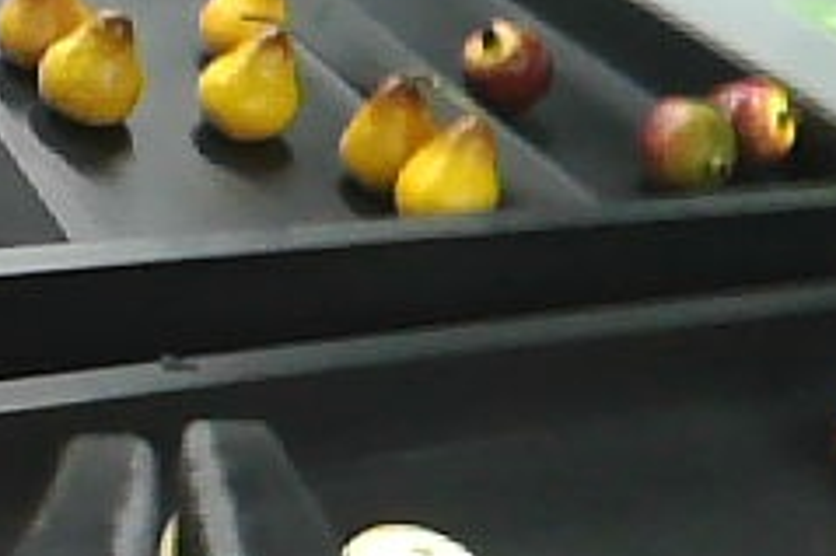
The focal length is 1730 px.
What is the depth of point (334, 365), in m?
0.928
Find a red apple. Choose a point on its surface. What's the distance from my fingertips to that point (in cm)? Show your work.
Where the fingertips would meet: pixel (175, 542), depth ≈ 12.0 cm
Red apple: pixel (508, 64), depth ≈ 142.5 cm
Ahead = object depth - fingertip depth = 142.5 - 12.0 = 130.5 cm
Right of the fingertips ≈ 27.7 cm
Down from the fingertips ≈ -6.8 cm
Distance = sqrt(ahead^2 + right^2 + down^2) = sqrt(130.5^2 + 27.7^2 + (-6.8)^2) = 133.6 cm
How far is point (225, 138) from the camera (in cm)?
132.3
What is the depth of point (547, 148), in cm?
143.9
